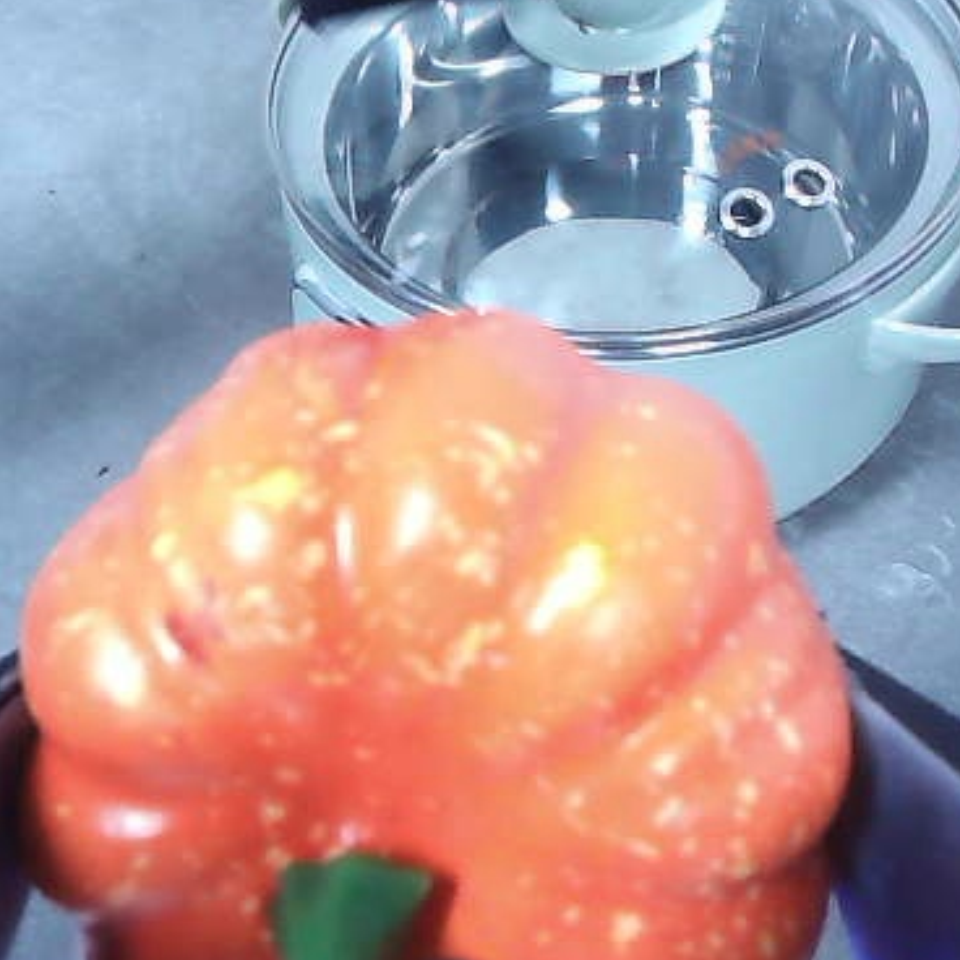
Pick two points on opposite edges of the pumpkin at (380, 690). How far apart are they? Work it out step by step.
Actual size ≈ 6.5 cm
Edge pixels: (27, 690), (846, 690)
Apparent size = 846 − 27 = 819 px
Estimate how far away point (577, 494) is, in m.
0.091
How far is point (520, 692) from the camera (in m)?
0.084
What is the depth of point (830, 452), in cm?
40.2
